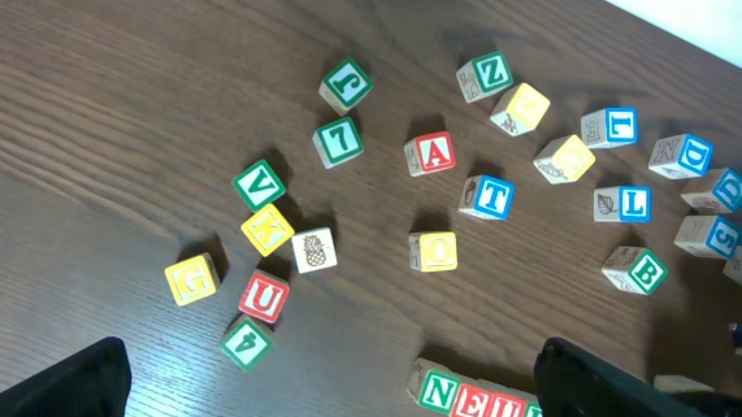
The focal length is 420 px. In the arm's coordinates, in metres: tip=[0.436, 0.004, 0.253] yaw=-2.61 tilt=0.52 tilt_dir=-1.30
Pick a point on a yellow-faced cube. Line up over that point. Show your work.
Yellow-faced cube: pixel (267, 227)
Going straight down, the gripper lands at: (280, 268)
Error right in the picture ≈ -0.012 m
Error up in the picture ≈ 0.034 m
Picture right, in the arm's axes = (cos(yaw), sin(yaw)) = (cos(-2.61), sin(-2.61)) = (-0.862, -0.507)
Picture up, in the arm's axes = (-sin(yaw), cos(yaw)) = (0.507, -0.862)
Move = error right * picture right + error up * picture up = -0.012 * (-0.862, -0.507) + 0.034 * (0.507, -0.862) = (0.028, -0.023) m
Target = tip + move = (0.436, 0.004) + (0.028, -0.023) = (0.464, -0.019) m
Distance to move = sqrt(0.028^2 + (-0.023)^2) = 0.036 m
Already lined up (within 0.02 m)? 0.036 >= 0.02, so no
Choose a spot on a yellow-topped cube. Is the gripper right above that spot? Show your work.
Yellow-topped cube: pixel (524, 104)
Going straight down, the gripper lands at: (280, 268)
Error right in the picture ≈ 0.198 m
Error up in the picture ≈ 0.139 m
Picture right, in the arm's axes = (cos(yaw), sin(yaw)) = (cos(-2.61), sin(-2.61)) = (-0.862, -0.507)
Picture up, in the arm's axes = (-sin(yaw), cos(yaw)) = (0.507, -0.862)
Move = error right * picture right + error up * picture up = 0.198 * (-0.862, -0.507) + 0.139 * (0.507, -0.862) = (-0.100, -0.220) m
Target = tip + move = (0.436, 0.004) + (-0.100, -0.220) = (0.336, -0.216) m
Distance to move = sqrt((-0.100)^2 + (-0.220)^2) = 0.242 m
Lined up (within 0.02 m)? 0.242 >= 0.02, so no
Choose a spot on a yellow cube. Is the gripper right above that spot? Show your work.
Yellow cube: pixel (191, 276)
Going straight down, the gripper lands at: (280, 268)
Error right in the picture ≈ -0.066 m
Error up in the picture ≈ -0.003 m
Picture right, in the arm's axes = (cos(yaw), sin(yaw)) = (cos(-2.61), sin(-2.61)) = (-0.862, -0.507)
Picture up, in the arm's axes = (-sin(yaw), cos(yaw)) = (0.507, -0.862)
Move = error right * picture right + error up * picture up = -0.066 * (-0.862, -0.507) + (-0.003) * (0.507, -0.862) = (0.055, 0.036) m
Target = tip + move = (0.436, 0.004) + (0.055, 0.036) = (0.491, 0.040) m
Distance to move = sqrt(0.055^2 + 0.036^2) = 0.066 m
Lined up (within 0.02 m)? 0.066 >= 0.02, so no
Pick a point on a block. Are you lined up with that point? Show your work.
Block: pixel (682, 152)
Going straight down, the gripper lands at: (280, 268)
Error right in the picture ≈ 0.347 m
Error up in the picture ≈ 0.105 m
Picture right, in the arm's axes = (cos(yaw), sin(yaw)) = (cos(-2.61), sin(-2.61)) = (-0.862, -0.507)
Picture up, in the arm's axes = (-sin(yaw), cos(yaw)) = (0.507, -0.862)
Move = error right * picture right + error up * picture up = 0.347 * (-0.862, -0.507) + 0.105 * (0.507, -0.862) = (-0.246, -0.266) m
Target = tip + move = (0.436, 0.004) + (-0.246, -0.266) = (0.190, -0.262) m
Distance to move = sqrt((-0.246)^2 + (-0.266)^2) = 0.362 m
Lined up (within 0.02 m)? 0.362 >= 0.02, so no
